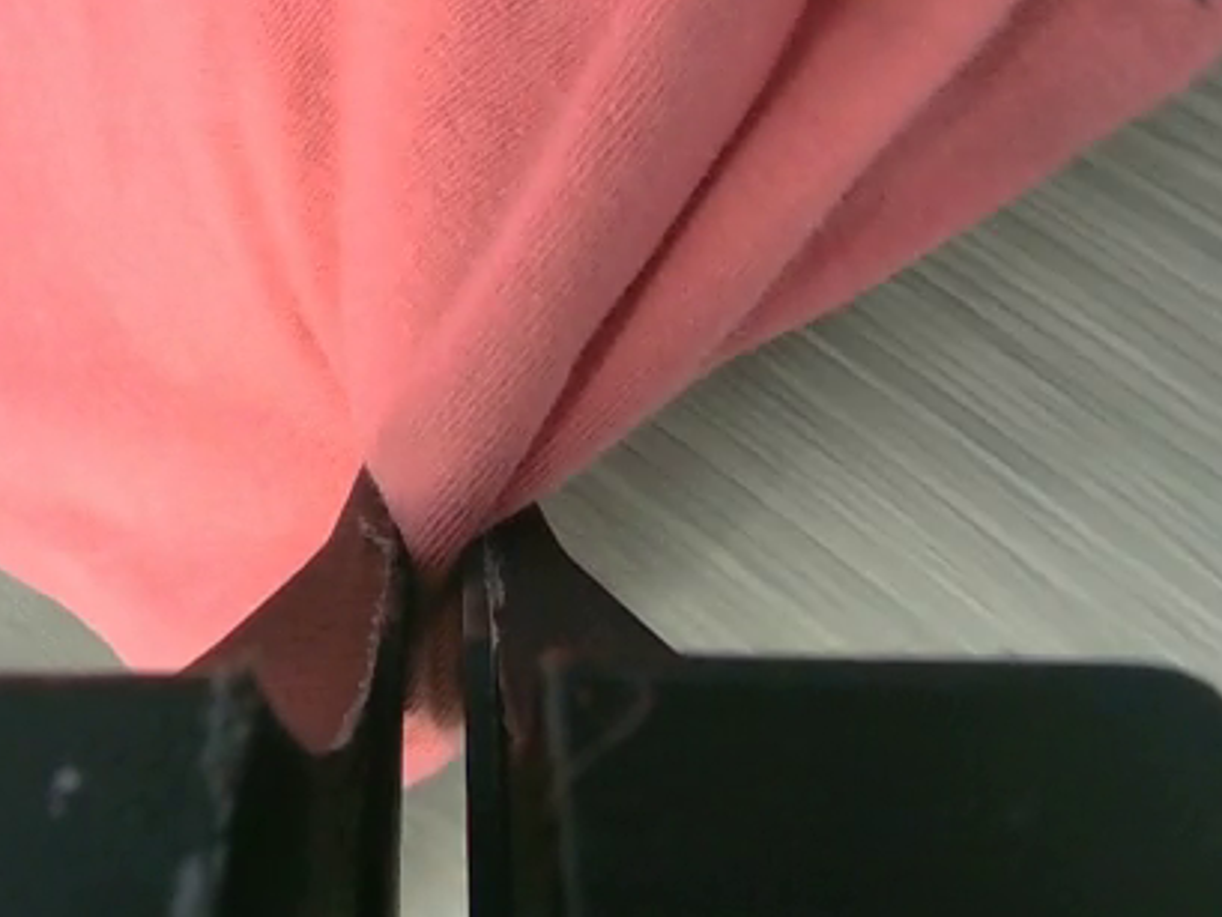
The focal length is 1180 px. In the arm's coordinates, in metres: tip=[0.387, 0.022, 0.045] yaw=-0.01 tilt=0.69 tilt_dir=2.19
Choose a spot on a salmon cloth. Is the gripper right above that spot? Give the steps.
Salmon cloth: at (267, 64)
Where the gripper would land: (543, 396)
Gap right in the image ≈ -0.034 m
Gap up in the image ≈ 0.049 m
Image right, in the arm's axes = (cos(yaw), sin(yaw)) = (cos(-0.01), sin(-0.01)) = (1.000, -0.010)
Image up, in the arm's axes = (-sin(yaw), cos(yaw)) = (0.010, 1.000)
Move = gap right · image right + gap up · image up = -0.034 · (1.000, -0.010) + 0.049 · (0.010, 1.000) = (-0.034, 0.049) m
New position = tip + move = (0.387, 0.022) + (-0.034, 0.049) = (0.353, 0.071) m
Distance to move = √((-0.034)² + 0.049²) = 0.060 m
Lined up (within 0.02 m)? 0.060 ≥ 0.02, so no
